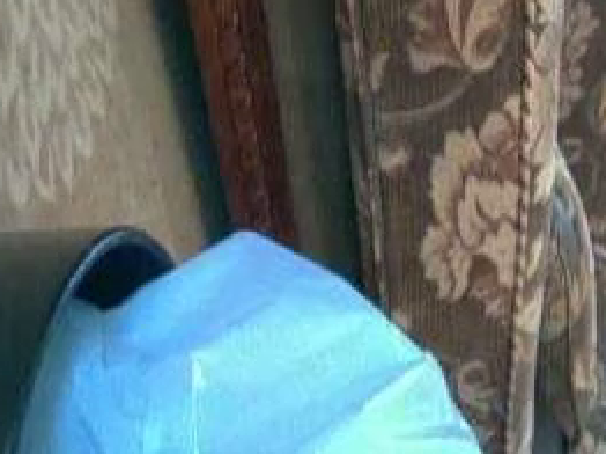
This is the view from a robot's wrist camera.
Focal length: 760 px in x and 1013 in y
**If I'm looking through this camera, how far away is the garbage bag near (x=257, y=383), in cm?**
Approximately 22.2 cm.

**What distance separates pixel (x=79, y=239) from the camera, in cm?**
Approximately 26.5 cm.

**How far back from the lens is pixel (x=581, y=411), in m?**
Approximately 1.288 m.

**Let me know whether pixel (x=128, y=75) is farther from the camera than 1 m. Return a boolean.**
False

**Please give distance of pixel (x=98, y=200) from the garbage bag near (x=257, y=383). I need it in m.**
Approximately 0.605 m.

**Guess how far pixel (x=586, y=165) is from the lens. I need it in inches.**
Approximately 63.5 in.

